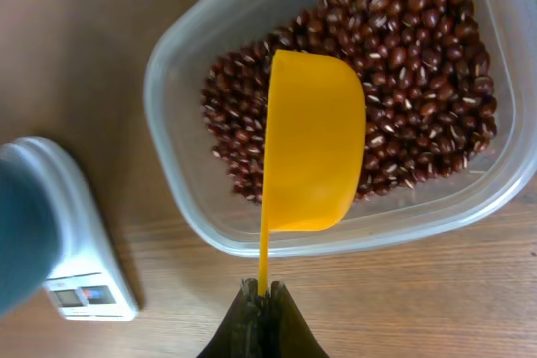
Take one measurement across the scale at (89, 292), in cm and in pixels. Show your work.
True span ~ 21.7 cm
Opposite edges: (25, 138), (100, 320)
Span in the image = sqrt((100 - 25)**2 + (320 - 138)**2) = 197 px
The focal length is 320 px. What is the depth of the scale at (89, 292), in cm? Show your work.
Distance from the camera = focal length * true span / span in the image = 320 * 21.7 / 197 = 35.2 cm
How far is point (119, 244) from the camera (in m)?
0.341
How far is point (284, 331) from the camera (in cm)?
6.3
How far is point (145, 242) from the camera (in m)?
0.317
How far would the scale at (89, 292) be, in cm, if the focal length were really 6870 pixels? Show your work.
Distance from the camera = focal length * true span / span in the image = 6870 * 21.7 / 197 = 756.7 cm
